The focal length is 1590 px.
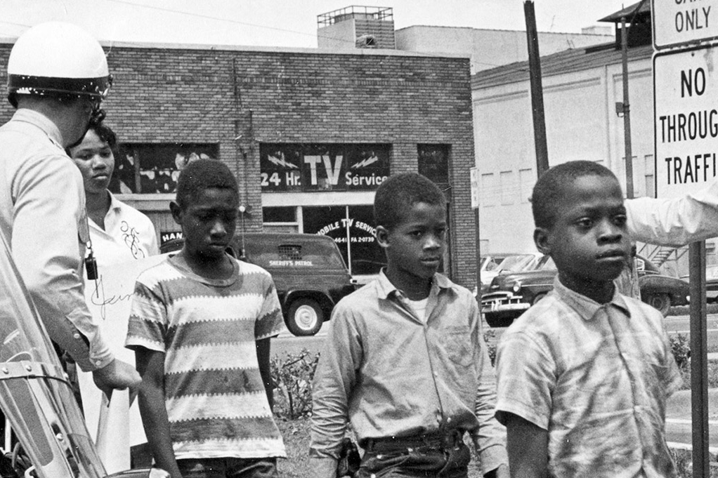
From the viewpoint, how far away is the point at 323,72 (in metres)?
34.7

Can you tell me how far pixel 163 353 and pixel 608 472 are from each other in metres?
1.94

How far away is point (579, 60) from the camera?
47.2 metres

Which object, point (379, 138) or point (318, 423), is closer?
point (318, 423)

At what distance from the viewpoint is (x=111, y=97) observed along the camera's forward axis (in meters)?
32.6

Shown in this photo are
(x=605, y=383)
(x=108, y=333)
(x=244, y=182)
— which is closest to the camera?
(x=605, y=383)

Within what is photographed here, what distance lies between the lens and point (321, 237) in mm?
28149

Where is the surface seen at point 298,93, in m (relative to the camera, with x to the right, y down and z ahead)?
(-1.26, -3.10, 34.51)

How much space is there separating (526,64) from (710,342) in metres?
27.8

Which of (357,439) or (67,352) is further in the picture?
(357,439)

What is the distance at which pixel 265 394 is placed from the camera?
4.98 meters

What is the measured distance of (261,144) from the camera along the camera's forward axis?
113 ft

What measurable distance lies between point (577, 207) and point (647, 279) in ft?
89.7

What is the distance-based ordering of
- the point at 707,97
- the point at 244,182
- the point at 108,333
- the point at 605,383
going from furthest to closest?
the point at 244,182 → the point at 707,97 → the point at 108,333 → the point at 605,383

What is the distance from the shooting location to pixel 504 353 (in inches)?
132

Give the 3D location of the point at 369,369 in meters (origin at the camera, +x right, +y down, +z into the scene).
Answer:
(0.03, 0.38, 4.65)

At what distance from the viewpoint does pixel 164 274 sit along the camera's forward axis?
5008 mm

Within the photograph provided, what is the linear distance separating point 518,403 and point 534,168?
4319cm

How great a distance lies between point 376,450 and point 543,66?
44847mm

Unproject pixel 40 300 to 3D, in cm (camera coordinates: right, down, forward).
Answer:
(-71, 14, 365)

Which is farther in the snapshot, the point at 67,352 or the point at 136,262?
the point at 136,262

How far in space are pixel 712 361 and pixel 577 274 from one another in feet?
50.1

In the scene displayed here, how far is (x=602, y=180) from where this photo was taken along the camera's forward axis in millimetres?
3424
